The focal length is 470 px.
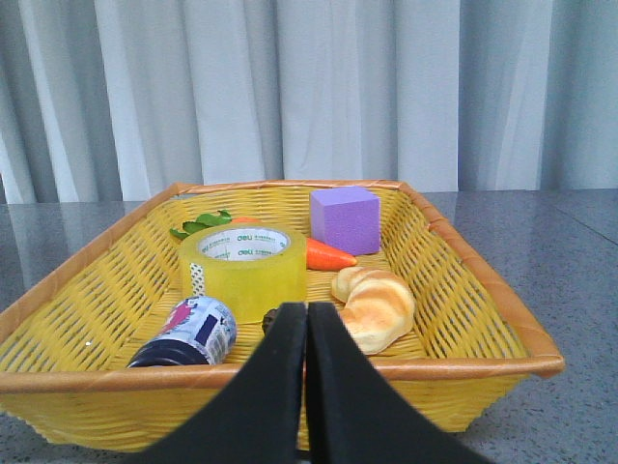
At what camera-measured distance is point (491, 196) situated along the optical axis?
0.721 metres

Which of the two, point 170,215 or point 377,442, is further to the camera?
point 170,215

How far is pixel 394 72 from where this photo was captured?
2.350ft

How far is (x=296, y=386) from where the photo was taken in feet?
0.253

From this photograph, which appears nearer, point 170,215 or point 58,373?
point 58,373

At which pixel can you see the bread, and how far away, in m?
(376, 304), 0.327 m

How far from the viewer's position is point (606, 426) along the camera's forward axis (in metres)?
0.274

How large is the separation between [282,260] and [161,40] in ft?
1.605

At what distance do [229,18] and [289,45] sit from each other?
3.57 inches

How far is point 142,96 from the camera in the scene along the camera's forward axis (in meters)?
0.733

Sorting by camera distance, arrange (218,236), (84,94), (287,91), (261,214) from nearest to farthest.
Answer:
(218,236) → (261,214) → (287,91) → (84,94)

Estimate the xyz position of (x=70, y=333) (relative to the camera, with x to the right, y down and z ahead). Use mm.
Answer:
(-145, 69, 297)

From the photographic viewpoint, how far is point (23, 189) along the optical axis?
0.773 meters

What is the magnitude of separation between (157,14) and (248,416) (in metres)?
0.737

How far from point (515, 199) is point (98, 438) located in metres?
0.639

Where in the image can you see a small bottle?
(188, 332)

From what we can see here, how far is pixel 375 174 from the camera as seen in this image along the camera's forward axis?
77.3 centimetres

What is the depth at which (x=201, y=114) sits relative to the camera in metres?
0.725

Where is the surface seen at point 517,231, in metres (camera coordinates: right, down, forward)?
(0.256, 0.013, 0.580)
